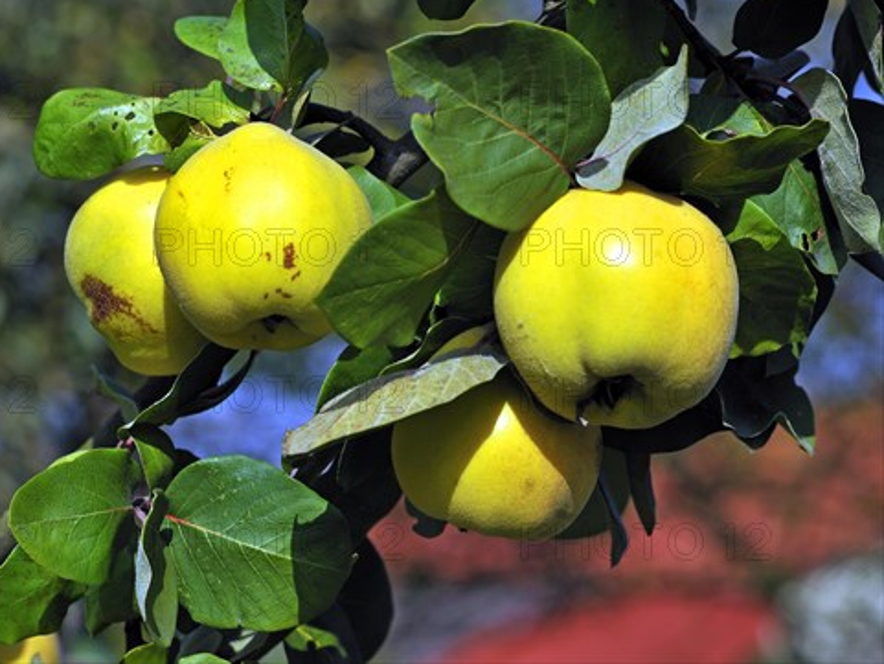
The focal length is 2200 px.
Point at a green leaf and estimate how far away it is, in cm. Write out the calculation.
Location: (397, 398)
Opposite edges: (283, 446), (504, 352)
Span in pixels = √((504 − 283)² + (446 − 352)²) = 240 px
Physical span ≈ 8.2 cm
Depth = focal length × physical span / span in pixels = 2200 × 8.2 / 240 = 75.2 cm
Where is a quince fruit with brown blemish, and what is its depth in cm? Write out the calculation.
Location: (258, 236)
Opposite edges: (234, 346), (280, 129)
Span in pixels = √((280 − 234)² + (346 − 129)²) = 222 px
Physical span ≈ 7.9 cm
Depth = focal length × physical span / span in pixels = 2200 × 7.9 / 222 = 78.3 cm
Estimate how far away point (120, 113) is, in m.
0.857
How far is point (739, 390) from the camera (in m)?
0.842
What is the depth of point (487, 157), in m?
0.737
